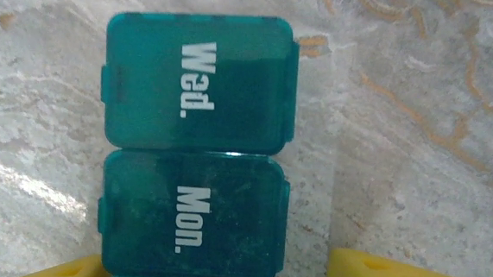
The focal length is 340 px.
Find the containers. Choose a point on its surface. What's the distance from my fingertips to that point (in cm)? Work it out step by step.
Where the fingertips would meet: at (221, 267), depth: about 9.3 cm
Containers: at (196, 217), depth: about 7.0 cm
Ahead = object depth - fingertip depth = 7.0 - 9.3 = -2.3 cm
Right of the fingertips: about -0.5 cm
Down from the fingertips: about -1.9 cm
Total distance = sqrt(ahead^2 + right^2 + down^2) = sqrt((-2.3)^2 + (-0.5)^2 + (-1.9)^2) = 3.0 cm
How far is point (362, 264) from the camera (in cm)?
7.9
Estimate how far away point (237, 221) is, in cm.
6.9
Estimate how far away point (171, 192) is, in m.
0.07
